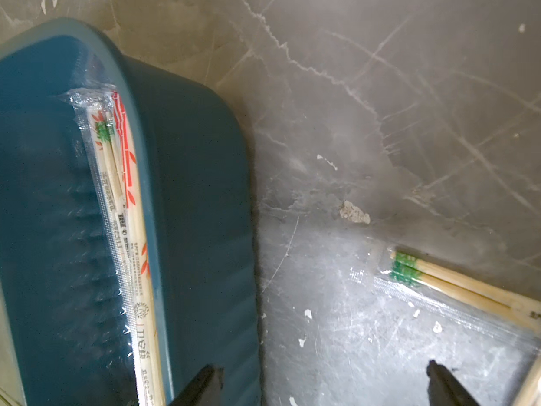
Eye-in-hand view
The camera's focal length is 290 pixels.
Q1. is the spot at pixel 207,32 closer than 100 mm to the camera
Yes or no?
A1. No

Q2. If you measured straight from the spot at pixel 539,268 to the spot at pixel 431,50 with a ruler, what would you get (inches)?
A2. 3.3 in

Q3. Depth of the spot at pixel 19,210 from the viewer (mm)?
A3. 216 mm

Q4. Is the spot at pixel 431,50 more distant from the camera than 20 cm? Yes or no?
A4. No

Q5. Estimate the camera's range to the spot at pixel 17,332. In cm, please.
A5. 21.7 cm

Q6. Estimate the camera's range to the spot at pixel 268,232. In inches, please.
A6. 6.4 in

